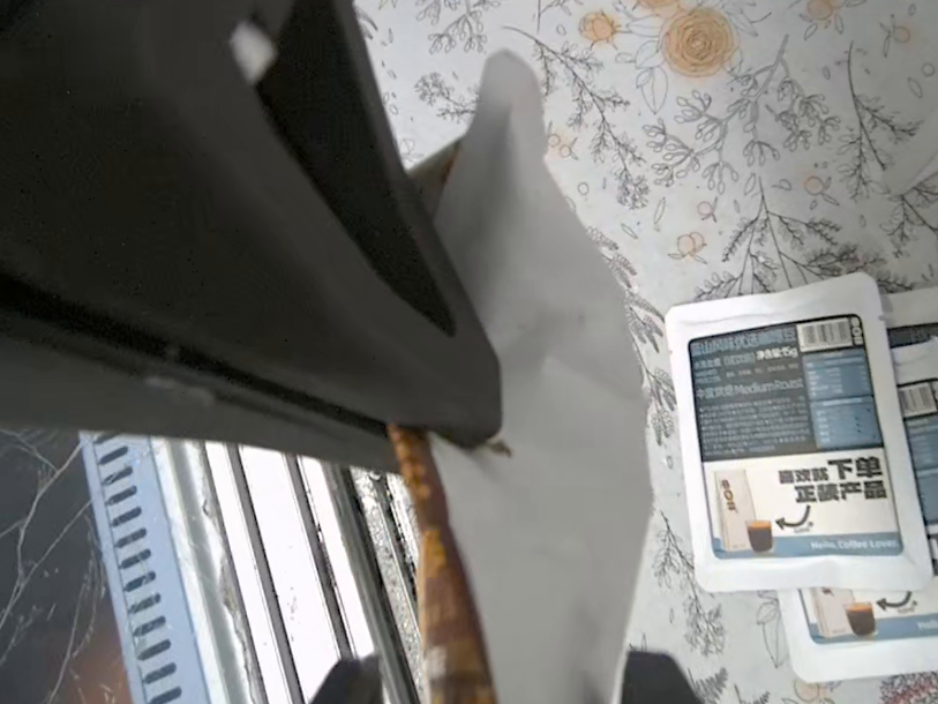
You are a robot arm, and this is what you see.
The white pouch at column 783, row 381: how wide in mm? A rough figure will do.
About 97 millimeters

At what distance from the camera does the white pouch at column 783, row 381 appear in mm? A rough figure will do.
About 352 millimeters

